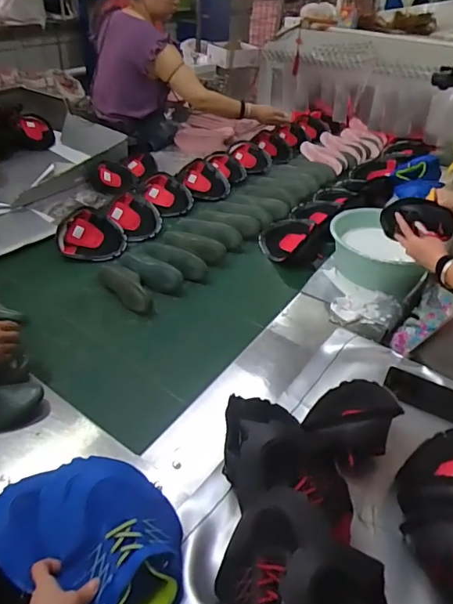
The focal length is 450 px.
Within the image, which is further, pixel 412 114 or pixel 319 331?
pixel 412 114

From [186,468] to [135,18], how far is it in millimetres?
1726

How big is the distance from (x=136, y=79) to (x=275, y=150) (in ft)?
2.286

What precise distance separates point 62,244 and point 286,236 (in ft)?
2.311

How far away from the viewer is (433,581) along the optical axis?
2.119 feet

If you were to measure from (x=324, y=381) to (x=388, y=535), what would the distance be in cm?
32.7

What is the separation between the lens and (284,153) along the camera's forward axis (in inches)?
81.36

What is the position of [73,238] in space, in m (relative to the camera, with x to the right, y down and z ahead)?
(-0.472, -0.197, 1.363)

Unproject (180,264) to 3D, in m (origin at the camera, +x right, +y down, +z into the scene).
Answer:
(-0.134, -0.111, 1.294)

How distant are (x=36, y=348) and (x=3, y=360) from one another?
11.4 cm

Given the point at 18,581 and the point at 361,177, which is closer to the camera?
the point at 18,581

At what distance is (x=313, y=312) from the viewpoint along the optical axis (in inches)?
46.67

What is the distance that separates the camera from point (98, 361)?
104.8cm

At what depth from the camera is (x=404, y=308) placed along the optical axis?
1.241 m

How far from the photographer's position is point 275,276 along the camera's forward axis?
1.336 metres

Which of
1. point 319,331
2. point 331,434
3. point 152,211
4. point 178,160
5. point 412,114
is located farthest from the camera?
point 412,114

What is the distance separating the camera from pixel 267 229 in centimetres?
150.8

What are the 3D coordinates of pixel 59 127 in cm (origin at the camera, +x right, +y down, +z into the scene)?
(-74.8, -78.1, 194.6)

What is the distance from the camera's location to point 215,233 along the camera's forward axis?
57.35 inches

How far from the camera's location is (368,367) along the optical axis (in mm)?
1054

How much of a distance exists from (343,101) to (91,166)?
55.86 inches

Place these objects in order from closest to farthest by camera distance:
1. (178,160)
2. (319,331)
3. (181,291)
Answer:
(319,331), (181,291), (178,160)
